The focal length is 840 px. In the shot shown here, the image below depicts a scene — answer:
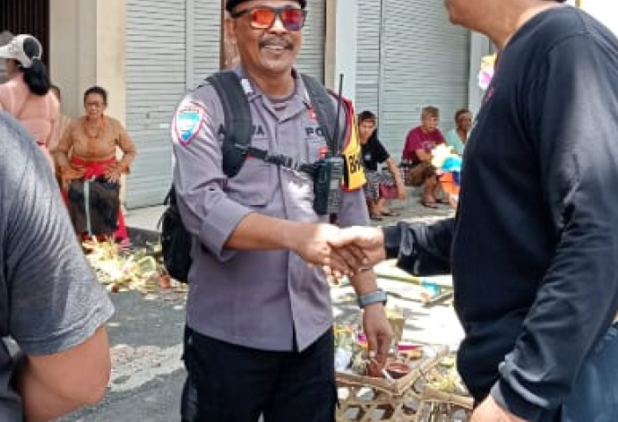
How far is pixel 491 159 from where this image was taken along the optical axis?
1684 mm

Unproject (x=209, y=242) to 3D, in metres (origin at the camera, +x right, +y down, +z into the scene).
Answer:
(-0.28, 0.09, 2.33)

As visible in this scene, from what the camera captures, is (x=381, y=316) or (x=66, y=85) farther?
(x=66, y=85)

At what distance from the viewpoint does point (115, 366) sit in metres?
4.71

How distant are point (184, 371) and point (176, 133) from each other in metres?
2.54

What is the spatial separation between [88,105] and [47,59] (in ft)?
4.97

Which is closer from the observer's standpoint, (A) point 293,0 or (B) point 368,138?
(A) point 293,0

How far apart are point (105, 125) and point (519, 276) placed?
636 centimetres

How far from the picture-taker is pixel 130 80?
8755mm

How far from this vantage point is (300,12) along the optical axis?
2547 millimetres

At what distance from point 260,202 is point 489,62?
3.32 m

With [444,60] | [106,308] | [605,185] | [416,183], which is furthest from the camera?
[444,60]

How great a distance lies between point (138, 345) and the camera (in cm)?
513

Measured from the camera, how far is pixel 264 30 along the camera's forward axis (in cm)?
249

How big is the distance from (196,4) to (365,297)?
7258 millimetres

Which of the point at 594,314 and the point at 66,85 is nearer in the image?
the point at 594,314

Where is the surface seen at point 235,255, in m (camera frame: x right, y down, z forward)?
(-0.21, 0.13, 2.42)

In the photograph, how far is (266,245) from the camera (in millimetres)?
2298

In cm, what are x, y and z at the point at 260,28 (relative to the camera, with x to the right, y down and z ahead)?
(-15, -55, 249)

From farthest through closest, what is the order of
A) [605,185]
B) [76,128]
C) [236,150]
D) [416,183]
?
1. [416,183]
2. [76,128]
3. [236,150]
4. [605,185]

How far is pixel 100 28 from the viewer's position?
26.4 ft

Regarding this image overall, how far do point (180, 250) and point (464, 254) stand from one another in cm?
108

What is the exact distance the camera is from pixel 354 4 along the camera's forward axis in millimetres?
11327
